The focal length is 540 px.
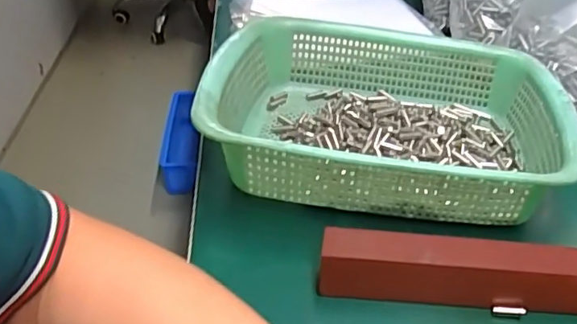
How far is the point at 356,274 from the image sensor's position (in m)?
0.347

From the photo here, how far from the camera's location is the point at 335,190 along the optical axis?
400mm

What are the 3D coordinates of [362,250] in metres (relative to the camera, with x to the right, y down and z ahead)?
(0.048, 0.056, 0.342)

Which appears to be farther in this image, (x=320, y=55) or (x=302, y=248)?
(x=320, y=55)

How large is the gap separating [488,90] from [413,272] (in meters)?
0.271

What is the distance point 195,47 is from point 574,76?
207.0 centimetres

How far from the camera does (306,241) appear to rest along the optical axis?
0.399 metres

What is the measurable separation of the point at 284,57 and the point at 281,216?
19.2cm

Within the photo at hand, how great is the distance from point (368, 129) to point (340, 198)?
0.287 feet

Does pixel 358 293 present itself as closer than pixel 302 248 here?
Yes

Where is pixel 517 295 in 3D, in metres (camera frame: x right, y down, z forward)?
(0.153, 0.090, 0.343)

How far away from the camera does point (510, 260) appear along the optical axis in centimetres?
33.1

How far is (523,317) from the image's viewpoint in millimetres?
341

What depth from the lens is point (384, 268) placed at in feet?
1.117

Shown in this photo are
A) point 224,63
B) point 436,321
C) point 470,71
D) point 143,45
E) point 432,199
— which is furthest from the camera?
point 143,45

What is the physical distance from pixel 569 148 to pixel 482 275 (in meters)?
0.130

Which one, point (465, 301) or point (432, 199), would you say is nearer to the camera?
point (465, 301)

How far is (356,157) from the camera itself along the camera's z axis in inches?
14.23

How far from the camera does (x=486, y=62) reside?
51.5 centimetres

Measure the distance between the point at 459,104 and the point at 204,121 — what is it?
285 mm

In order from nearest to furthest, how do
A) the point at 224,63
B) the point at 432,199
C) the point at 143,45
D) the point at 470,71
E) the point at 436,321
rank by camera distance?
the point at 436,321 < the point at 432,199 < the point at 224,63 < the point at 470,71 < the point at 143,45

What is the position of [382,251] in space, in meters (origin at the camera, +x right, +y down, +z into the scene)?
(0.061, 0.057, 0.341)

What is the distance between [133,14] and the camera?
8.636 feet
